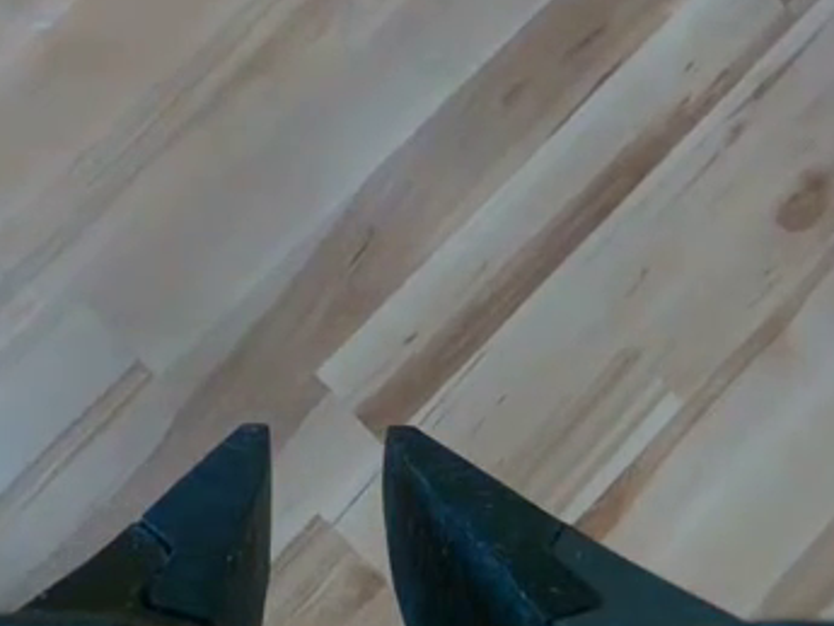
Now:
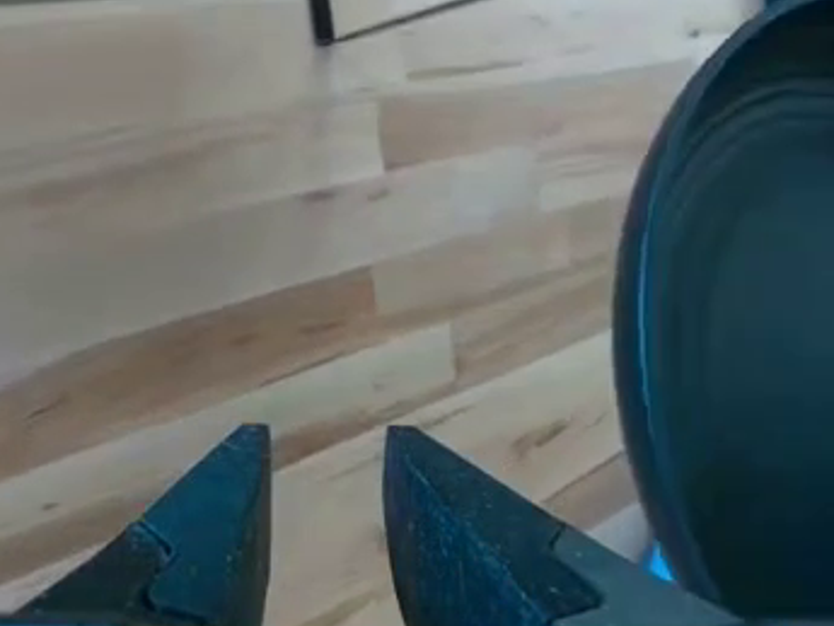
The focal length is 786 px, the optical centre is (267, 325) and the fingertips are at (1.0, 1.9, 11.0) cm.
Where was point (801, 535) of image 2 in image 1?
out of view
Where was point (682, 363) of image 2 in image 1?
out of view
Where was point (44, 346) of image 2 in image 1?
[333, 194]
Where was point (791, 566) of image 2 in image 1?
out of view
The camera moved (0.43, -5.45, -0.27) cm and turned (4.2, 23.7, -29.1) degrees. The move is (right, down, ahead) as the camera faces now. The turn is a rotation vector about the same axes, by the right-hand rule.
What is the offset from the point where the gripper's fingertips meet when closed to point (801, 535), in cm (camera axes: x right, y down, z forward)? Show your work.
Same point in image 1: out of view, so can't triangulate
Depth ≈ 19.9 cm
Right of the camera ≈ 13.7 cm
Down from the camera ≈ 5.4 cm
Offset = (right, down, depth) − fingertips = (13.7, 5.4, 19.9) − (1.0, 1.9, 11.0) = (12.7, 3.5, 8.9) cm
If I closed now, would that point be between the fingertips? no
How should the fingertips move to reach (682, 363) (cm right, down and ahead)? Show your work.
Same point in image 1: out of view, so can't triangulate
Depth ≈ 19.0 cm
Right of the camera = (x − centre x) × depth ÷ focal length = (682 − 267) × 19.0 ÷ 786 = 10.0 cm
Down from the camera = (y − centre y) × depth ÷ focal length = (363 − 325) × 19.0 ÷ 786 = 0.9 cm
Offset = (right, down, depth) − fingertips = (10.0, 0.9, 19.0) − (1.0, 1.9, 11.0) = (9.0, -1.0, 8.0) cm
If I closed now, would that point be between the fingertips? no
